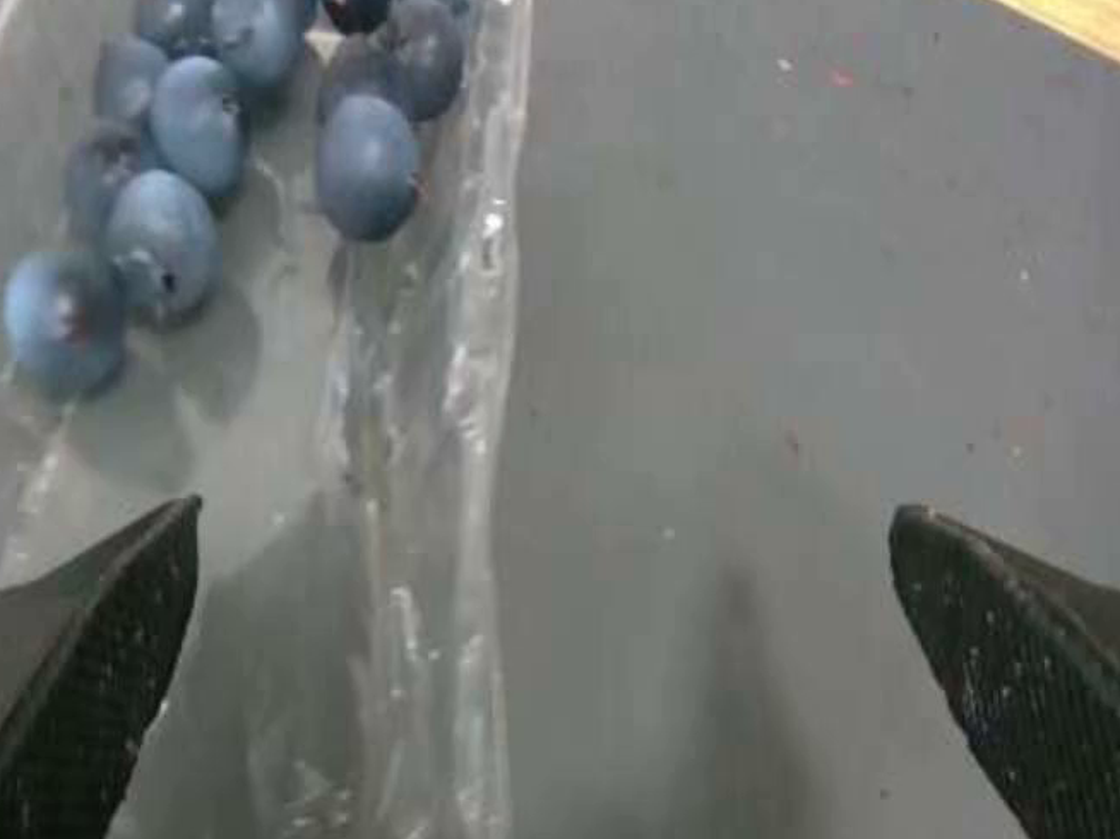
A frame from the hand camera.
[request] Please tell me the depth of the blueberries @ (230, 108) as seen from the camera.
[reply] 0.167 m
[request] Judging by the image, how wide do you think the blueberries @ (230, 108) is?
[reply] 0.019 m
